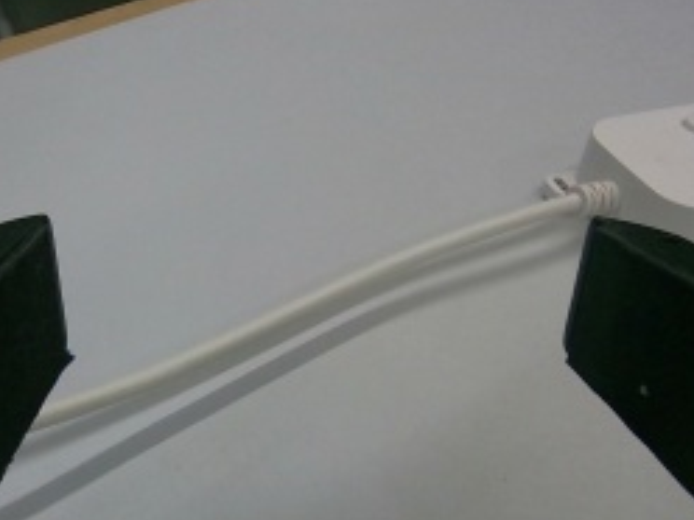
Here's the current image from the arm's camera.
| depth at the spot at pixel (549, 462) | 18.5 cm |
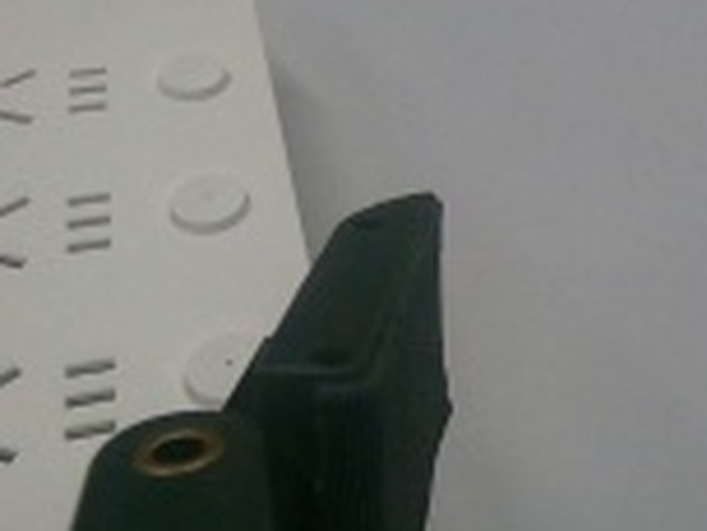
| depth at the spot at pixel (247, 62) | 24.0 cm |
